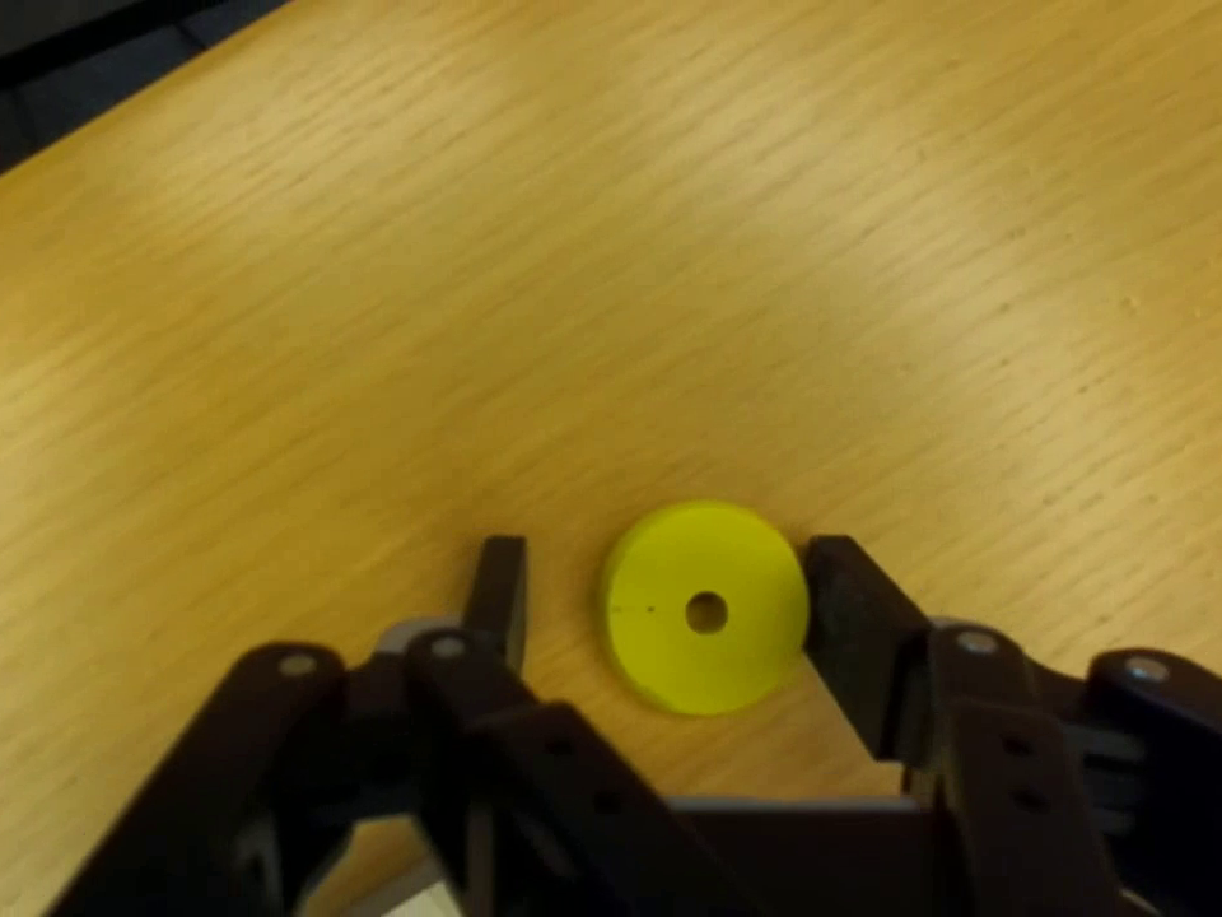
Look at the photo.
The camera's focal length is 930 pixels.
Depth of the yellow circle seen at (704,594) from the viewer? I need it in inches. about 6.5 inches
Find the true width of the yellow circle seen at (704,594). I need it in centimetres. about 3.6 centimetres
